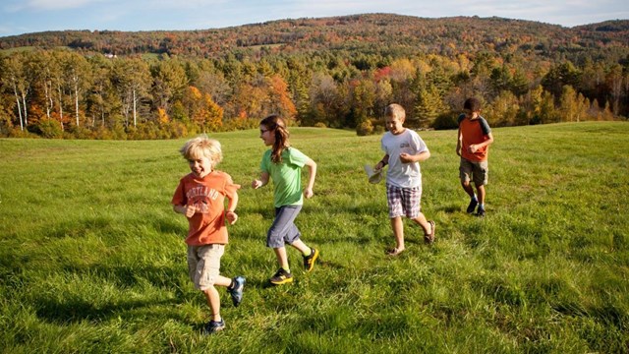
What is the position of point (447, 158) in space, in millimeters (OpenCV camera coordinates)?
(4550, -621, 12906)

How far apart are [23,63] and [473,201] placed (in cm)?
7013

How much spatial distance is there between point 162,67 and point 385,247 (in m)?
78.6

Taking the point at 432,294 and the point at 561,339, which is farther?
the point at 432,294

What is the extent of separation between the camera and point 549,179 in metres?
9.69

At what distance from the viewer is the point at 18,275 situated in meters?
4.67

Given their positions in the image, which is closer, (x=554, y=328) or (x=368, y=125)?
(x=554, y=328)

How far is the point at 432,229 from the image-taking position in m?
5.61

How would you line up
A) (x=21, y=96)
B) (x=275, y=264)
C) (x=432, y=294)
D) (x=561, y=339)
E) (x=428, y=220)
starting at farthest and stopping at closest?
(x=21, y=96)
(x=428, y=220)
(x=275, y=264)
(x=432, y=294)
(x=561, y=339)

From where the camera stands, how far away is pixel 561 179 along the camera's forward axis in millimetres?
9734

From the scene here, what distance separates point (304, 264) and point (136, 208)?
4.92m

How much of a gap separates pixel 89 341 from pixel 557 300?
4322mm

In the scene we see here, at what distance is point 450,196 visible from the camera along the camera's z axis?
26.4 feet

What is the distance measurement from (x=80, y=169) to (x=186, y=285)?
53.8ft

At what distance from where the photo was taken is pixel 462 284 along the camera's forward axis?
409 centimetres

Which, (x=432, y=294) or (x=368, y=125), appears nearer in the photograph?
(x=432, y=294)

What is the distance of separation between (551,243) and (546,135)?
19.6 meters

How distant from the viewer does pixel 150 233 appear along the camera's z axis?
19.0 feet

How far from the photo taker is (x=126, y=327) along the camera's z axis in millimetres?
3557

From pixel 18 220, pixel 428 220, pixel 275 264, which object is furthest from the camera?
pixel 18 220

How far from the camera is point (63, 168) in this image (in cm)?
1847

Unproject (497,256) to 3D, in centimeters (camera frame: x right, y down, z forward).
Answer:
(234, 101, 482)

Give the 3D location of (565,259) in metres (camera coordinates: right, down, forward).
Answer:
(3.12, 1.02, 4.70)
